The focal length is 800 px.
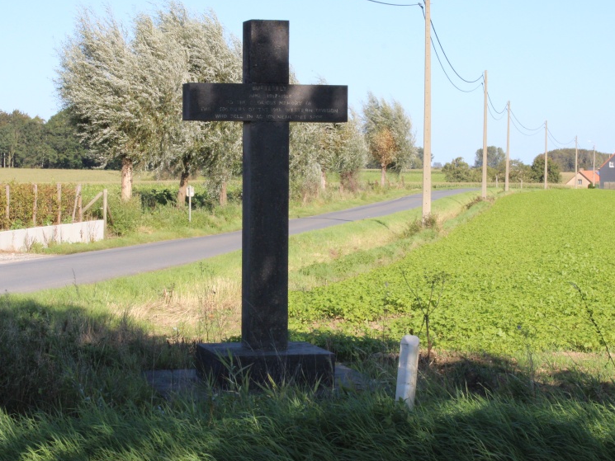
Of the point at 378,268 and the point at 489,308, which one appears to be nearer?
the point at 489,308

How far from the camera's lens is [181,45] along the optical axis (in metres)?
34.3

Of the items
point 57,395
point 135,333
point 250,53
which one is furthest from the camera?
point 135,333

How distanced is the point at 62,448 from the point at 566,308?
911 centimetres

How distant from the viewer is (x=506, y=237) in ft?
86.3

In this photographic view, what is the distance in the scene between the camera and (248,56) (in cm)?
745

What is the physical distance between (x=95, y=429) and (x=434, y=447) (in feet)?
6.38

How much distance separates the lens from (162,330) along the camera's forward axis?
34.1ft

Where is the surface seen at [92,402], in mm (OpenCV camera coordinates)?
(-1425, 1136, 5294)

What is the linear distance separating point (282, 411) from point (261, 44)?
12.7 feet

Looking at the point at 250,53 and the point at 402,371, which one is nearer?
the point at 402,371

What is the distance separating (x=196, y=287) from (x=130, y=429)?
9877 mm

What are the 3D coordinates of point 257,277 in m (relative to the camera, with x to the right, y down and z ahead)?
(-0.46, 0.43, 7.24)

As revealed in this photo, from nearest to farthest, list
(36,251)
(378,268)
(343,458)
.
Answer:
(343,458) → (378,268) → (36,251)

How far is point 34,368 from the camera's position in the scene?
644cm

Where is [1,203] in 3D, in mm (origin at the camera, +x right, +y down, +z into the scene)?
(-9380, -835, 24515)

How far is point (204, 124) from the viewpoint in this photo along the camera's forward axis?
33.6m

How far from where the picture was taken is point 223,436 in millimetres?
4443

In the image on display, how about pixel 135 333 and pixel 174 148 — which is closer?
pixel 135 333

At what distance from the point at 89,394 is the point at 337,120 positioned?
3.35 meters

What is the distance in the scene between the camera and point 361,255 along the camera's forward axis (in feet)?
71.3

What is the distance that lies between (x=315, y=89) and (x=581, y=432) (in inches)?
167

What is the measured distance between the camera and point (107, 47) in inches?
1260
